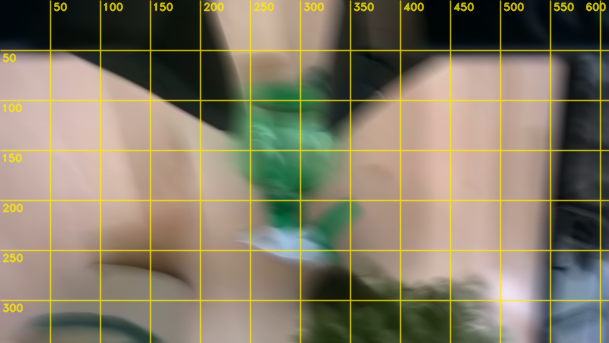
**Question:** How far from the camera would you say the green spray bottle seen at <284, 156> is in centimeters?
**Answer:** 19.9 cm

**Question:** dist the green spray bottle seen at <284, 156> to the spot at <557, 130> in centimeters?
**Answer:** 36.4 cm

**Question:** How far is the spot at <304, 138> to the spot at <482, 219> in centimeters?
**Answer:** 28.5 cm

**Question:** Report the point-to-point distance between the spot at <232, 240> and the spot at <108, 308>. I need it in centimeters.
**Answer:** 11.3 cm

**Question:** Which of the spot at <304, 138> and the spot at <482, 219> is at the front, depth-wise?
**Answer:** the spot at <304, 138>

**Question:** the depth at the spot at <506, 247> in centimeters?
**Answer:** 38.9 cm

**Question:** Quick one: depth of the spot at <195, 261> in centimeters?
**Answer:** 27.9 cm

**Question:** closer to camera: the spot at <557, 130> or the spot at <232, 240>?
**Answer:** the spot at <232, 240>

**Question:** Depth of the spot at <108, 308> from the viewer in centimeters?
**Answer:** 18.7 cm

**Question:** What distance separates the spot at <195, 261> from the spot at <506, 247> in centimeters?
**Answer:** 37.2 cm

